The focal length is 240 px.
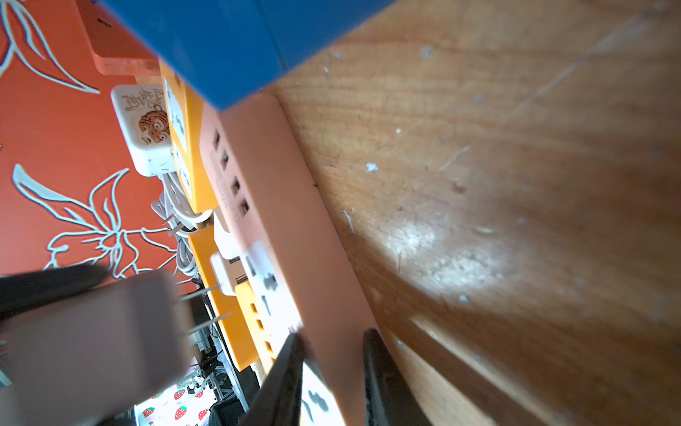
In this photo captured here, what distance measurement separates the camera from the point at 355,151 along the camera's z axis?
0.274ft

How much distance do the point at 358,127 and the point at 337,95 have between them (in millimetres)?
14

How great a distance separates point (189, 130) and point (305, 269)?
11.6 centimetres

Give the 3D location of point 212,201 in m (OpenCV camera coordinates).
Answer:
(-0.099, -0.005, 0.195)

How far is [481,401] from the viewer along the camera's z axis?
7.3 centimetres

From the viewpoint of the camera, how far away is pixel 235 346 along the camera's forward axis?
0.25 metres

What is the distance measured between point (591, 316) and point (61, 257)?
33.58 inches

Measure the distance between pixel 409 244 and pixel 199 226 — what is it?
280 millimetres

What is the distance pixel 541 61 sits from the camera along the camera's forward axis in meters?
0.04

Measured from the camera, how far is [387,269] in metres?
0.09

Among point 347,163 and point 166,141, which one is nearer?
point 347,163

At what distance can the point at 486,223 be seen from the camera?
2.28 inches

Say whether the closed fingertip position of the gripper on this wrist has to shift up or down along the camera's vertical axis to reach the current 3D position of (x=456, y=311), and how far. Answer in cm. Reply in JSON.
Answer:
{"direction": "up", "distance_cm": 2.2}

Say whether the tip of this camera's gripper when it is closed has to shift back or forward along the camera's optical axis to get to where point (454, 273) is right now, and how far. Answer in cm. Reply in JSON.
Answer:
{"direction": "back", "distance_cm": 2.7}

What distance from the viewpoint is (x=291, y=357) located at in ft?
0.26

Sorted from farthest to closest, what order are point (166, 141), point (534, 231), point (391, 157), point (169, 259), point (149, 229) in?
point (169, 259) → point (149, 229) → point (166, 141) → point (391, 157) → point (534, 231)

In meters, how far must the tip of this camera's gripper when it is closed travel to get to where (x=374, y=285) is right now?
0.03

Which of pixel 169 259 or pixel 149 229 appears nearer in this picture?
pixel 149 229

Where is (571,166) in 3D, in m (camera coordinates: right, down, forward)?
(0.044, -0.007, 0.044)

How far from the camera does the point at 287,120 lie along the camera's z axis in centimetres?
10.8

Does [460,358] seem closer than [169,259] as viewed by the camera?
Yes

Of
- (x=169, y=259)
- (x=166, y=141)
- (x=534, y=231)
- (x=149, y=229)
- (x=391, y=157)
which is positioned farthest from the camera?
(x=169, y=259)

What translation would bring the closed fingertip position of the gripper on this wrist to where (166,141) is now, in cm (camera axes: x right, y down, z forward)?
(-14.0, -10.3, 10.4)

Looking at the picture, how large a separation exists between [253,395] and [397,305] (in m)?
0.39

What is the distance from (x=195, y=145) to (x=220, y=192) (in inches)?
2.37

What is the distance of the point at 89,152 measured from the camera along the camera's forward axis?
1.744 ft

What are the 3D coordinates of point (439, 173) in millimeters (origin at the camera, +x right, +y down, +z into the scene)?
(28, -9, 63)
